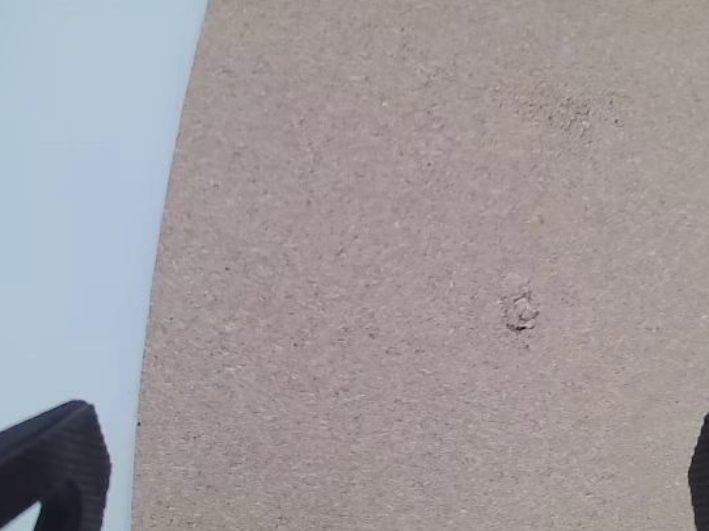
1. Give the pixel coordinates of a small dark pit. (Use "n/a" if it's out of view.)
column 519, row 311
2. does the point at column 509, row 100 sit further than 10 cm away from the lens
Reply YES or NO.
YES
